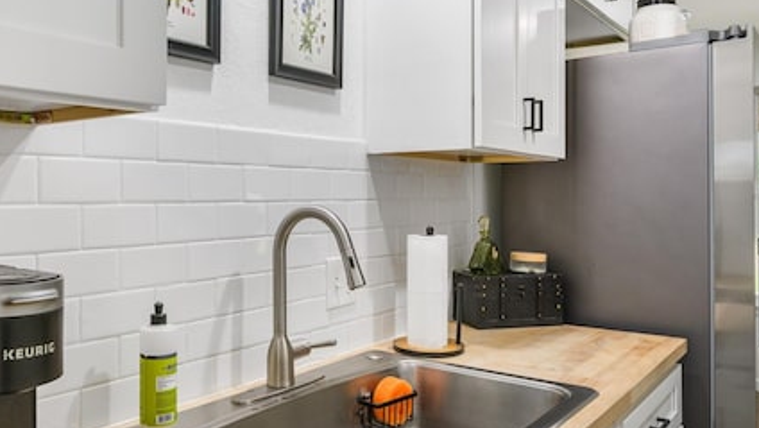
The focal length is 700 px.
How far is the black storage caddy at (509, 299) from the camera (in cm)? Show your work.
Endpoints: (454, 299), (565, 299)
Actual span: about 35.8 cm
Span in the image = 565 - 454 = 111 px
Distance from the camera = focal length * actual span / span in the image = 700 * 35.8 / 111 = 225.8 cm
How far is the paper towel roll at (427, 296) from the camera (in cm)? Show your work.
Endpoints: (429, 228), (429, 349)
Actual span: about 31.9 cm
Span in the image = 349 - 228 = 121 px
Distance from the camera = focal length * actual span / span in the image = 700 * 31.9 / 121 = 184.5 cm
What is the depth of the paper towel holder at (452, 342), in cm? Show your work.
Endpoints: (392, 347), (462, 287)
Actual span: about 24.4 cm
Span in the image = sqrt((462 - 392)^2 + (347 - 287)^2) = 92 px
Distance from the camera = focal length * actual span / span in the image = 700 * 24.4 / 92 = 185.7 cm
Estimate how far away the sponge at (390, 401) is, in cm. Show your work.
Endpoints: (392, 376), (392, 427)
Actual span: about 11.6 cm
Span in the image = 427 - 376 = 51 px
Distance from the camera = focal length * actual span / span in the image = 700 * 11.6 / 51 = 159.2 cm
